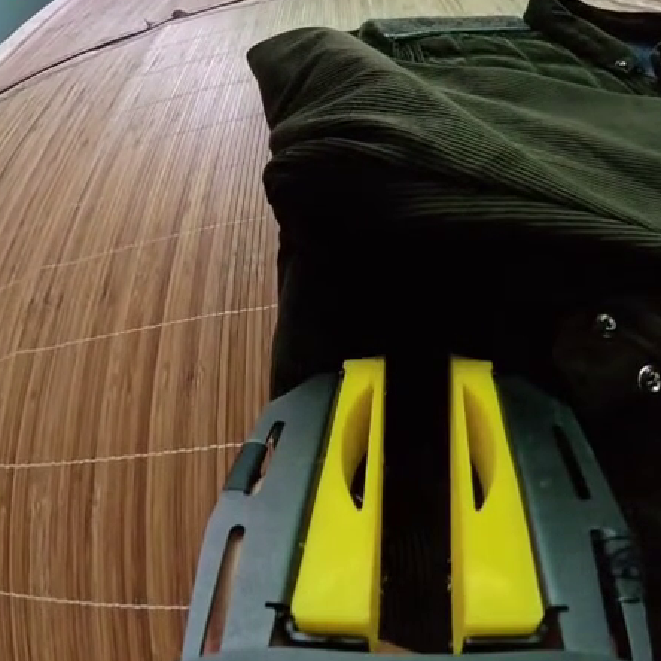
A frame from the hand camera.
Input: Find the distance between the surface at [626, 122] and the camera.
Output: 0.293 metres
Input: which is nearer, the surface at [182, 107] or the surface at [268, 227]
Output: The surface at [268, 227]
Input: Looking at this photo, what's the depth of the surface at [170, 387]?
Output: 0.268 metres
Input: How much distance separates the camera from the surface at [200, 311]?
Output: 0.292 metres
